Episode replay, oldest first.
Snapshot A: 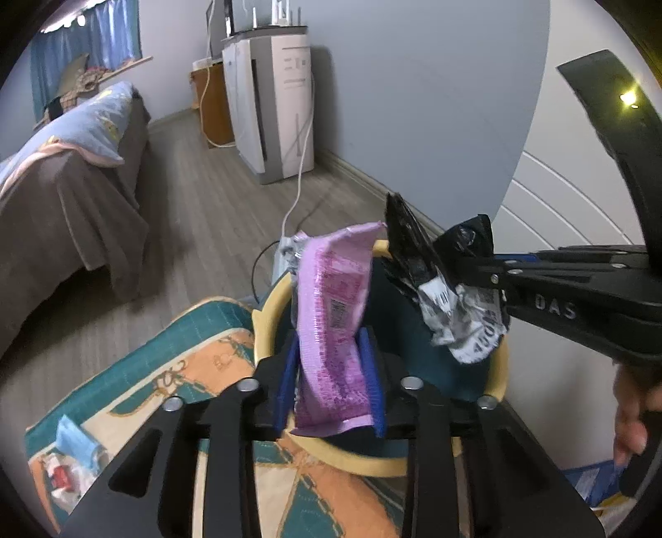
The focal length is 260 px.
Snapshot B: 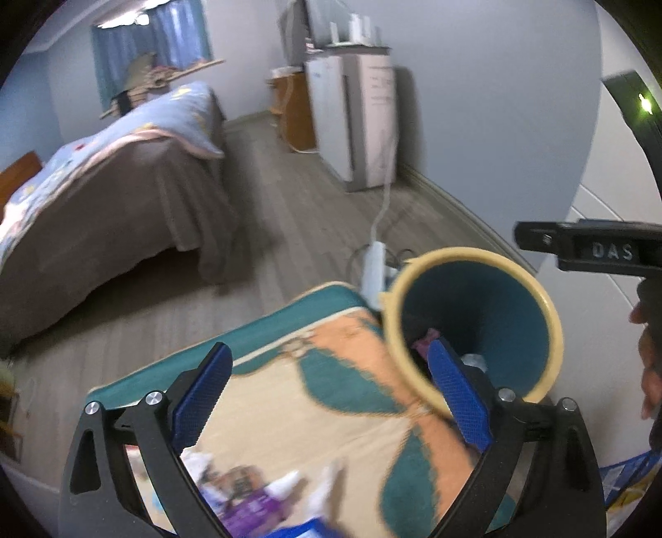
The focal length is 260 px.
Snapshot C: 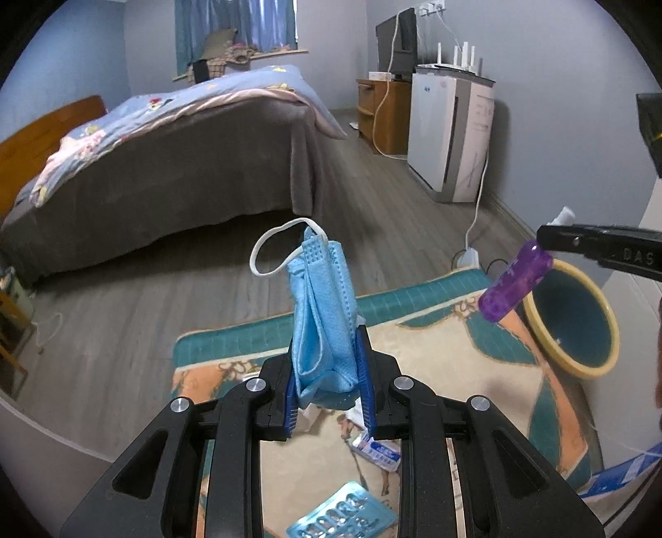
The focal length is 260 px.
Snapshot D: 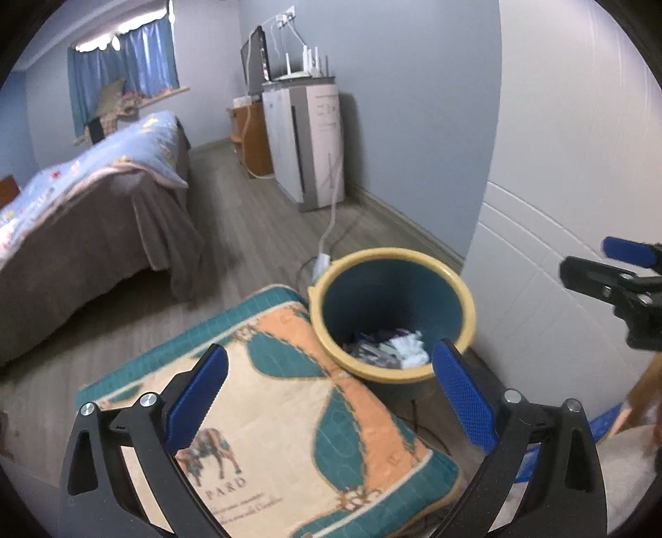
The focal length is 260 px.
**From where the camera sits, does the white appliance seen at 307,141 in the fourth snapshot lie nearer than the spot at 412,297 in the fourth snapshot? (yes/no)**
no

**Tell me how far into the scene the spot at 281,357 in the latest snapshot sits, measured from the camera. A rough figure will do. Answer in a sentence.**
The depth is 35 centimetres.

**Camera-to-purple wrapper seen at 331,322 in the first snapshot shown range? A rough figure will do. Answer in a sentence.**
It's about 11 centimetres away.

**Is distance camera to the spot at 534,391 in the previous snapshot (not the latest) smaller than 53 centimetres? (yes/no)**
yes

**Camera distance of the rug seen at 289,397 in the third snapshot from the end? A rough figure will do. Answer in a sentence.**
The depth is 27 centimetres.

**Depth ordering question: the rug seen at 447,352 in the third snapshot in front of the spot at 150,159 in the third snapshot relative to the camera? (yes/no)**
yes

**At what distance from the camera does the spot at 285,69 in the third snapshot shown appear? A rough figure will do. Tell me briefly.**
124 centimetres.

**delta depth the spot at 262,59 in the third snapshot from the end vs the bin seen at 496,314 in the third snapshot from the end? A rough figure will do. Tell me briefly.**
Roughly 168 centimetres farther from the camera.

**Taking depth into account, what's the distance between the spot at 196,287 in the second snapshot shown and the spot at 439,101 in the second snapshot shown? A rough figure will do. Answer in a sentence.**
The distance is about 100 centimetres.

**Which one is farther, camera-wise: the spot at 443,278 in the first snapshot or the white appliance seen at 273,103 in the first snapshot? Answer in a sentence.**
That's the white appliance seen at 273,103 in the first snapshot.

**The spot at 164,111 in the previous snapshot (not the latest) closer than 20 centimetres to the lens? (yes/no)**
no

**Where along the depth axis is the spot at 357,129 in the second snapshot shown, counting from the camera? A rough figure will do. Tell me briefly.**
About 83 centimetres.

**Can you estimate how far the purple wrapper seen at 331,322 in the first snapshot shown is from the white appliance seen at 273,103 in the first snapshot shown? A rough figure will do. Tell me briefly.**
Estimated: 85 centimetres.

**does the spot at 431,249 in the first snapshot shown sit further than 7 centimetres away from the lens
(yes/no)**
yes

